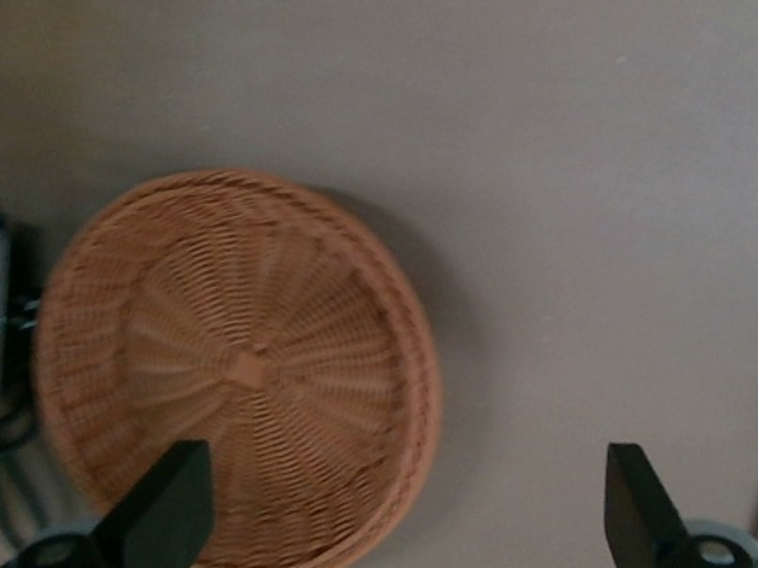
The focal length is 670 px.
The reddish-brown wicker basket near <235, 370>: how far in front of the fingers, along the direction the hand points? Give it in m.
0.316
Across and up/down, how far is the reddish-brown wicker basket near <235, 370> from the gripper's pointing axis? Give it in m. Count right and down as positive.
(-0.154, 0.100)
